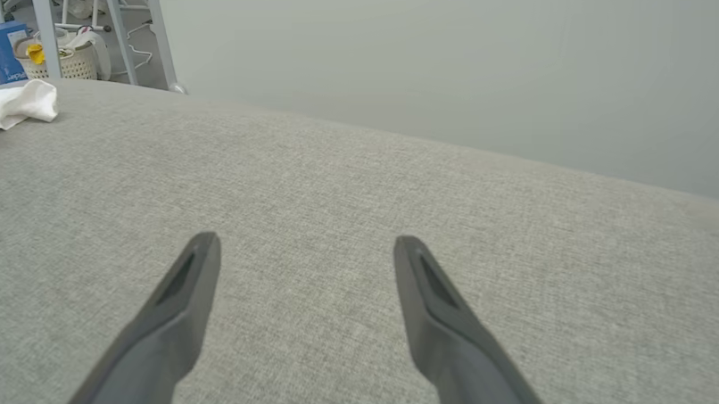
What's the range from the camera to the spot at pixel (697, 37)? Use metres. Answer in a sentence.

The range from the camera to the spot at pixel (697, 37) is 0.381 m.

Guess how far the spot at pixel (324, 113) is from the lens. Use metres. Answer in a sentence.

The spot at pixel (324, 113) is at a depth of 0.581 m.

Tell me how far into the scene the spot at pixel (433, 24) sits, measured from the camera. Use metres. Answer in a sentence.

From the lens, the spot at pixel (433, 24) is about 0.463 m away.

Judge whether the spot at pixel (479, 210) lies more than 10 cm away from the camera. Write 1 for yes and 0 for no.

1

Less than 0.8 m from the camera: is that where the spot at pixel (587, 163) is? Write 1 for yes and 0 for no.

1

